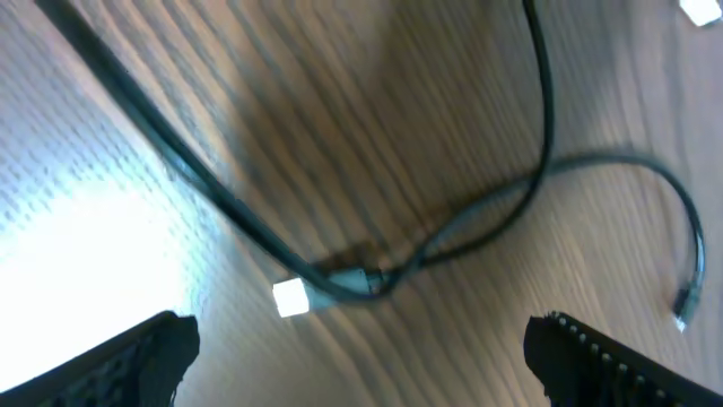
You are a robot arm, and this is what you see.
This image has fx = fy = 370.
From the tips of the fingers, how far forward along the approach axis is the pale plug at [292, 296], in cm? Approx. 5.5 cm.
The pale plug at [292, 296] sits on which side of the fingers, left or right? Left.
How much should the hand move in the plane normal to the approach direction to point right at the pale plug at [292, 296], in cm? 3.1 cm to the left / 3.4 cm down.
